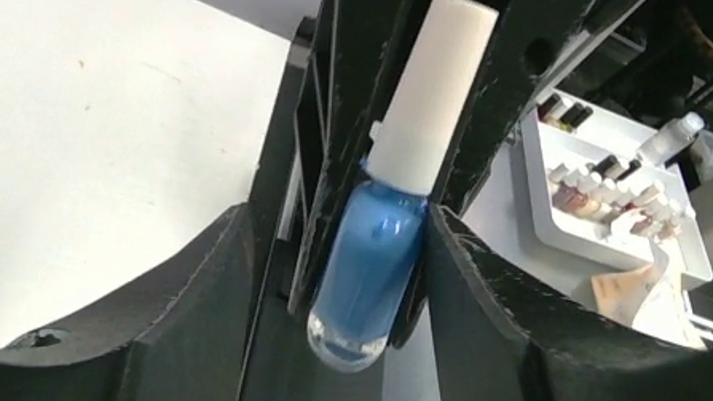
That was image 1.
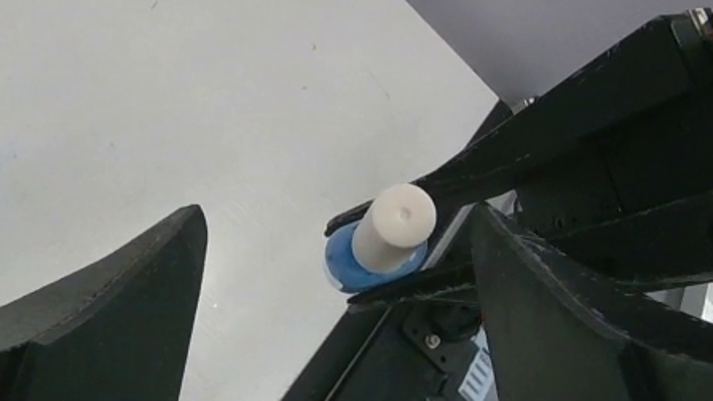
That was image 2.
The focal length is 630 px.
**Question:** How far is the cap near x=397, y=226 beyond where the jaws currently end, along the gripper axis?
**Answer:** 16 millimetres

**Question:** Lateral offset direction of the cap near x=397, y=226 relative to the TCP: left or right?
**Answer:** right

